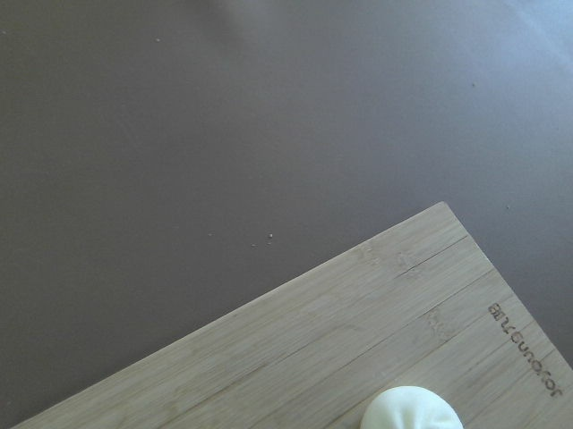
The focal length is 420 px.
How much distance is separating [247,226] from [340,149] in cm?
11.1

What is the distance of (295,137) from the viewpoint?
356 mm

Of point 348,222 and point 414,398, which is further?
point 348,222

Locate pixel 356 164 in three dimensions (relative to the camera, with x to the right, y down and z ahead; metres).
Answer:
(0.060, -0.045, 0.356)

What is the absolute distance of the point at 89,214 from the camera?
29.2 centimetres

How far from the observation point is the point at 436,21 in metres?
0.464

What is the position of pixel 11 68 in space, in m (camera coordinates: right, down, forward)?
(-0.221, -0.119, 0.331)

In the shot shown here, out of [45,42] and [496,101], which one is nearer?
[45,42]

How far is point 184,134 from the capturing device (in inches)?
13.24

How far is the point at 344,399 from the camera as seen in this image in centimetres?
25.6

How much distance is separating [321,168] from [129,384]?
0.212 m

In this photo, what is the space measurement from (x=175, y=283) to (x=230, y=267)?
0.129ft

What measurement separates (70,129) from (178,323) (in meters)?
0.173

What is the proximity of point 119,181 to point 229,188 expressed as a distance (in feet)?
0.265

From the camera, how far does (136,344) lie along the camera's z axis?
262 millimetres

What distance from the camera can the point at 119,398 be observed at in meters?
0.233

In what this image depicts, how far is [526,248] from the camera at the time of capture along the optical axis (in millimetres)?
352

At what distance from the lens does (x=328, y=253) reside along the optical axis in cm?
31.5

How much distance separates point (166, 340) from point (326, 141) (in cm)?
20.5

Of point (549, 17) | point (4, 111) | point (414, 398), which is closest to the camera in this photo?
point (414, 398)

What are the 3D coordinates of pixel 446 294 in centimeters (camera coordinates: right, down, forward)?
(11.5, 5.6, 30.1)

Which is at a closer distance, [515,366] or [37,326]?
[37,326]

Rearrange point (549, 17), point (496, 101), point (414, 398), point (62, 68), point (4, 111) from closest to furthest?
point (414, 398)
point (4, 111)
point (62, 68)
point (496, 101)
point (549, 17)
